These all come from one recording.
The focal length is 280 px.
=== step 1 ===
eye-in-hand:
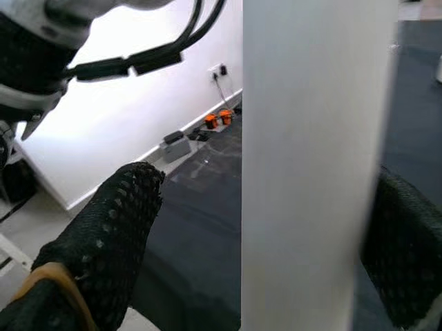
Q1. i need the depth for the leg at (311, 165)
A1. approx. 0.064 metres

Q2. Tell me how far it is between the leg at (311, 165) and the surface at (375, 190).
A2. approx. 0.022 metres

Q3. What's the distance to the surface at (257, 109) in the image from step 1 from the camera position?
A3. approx. 0.066 metres

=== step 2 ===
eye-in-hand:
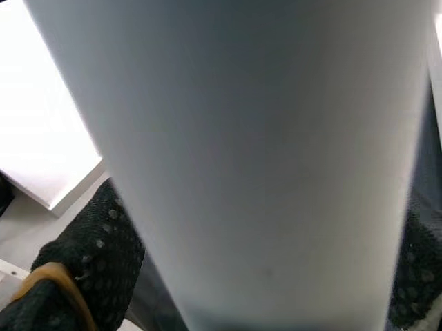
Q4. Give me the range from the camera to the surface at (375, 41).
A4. approx. 0.038 metres

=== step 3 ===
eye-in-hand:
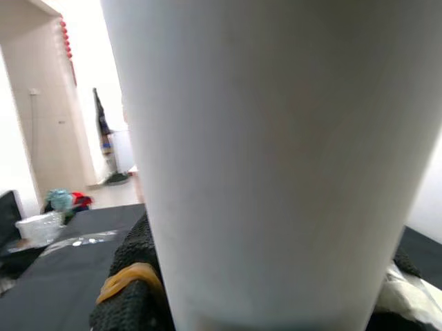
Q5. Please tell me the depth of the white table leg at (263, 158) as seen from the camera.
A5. approx. 0.047 metres

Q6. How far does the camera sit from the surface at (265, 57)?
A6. approx. 0.042 metres

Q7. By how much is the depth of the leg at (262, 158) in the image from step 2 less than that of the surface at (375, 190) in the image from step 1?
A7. 0.027 metres

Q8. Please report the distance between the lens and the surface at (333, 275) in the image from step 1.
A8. approx. 0.072 metres

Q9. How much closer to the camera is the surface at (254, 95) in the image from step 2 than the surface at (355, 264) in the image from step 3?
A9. 0.020 metres

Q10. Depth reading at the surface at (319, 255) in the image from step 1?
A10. approx. 0.070 metres

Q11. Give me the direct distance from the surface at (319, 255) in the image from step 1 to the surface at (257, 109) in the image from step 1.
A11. approx. 0.039 metres

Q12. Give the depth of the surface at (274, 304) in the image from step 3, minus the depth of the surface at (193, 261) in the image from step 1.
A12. -0.233 metres

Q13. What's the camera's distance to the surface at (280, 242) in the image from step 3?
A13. approx. 0.055 metres

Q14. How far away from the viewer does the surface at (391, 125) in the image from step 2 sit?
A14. approx. 0.046 metres

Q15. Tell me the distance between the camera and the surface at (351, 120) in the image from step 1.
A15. approx. 0.061 metres

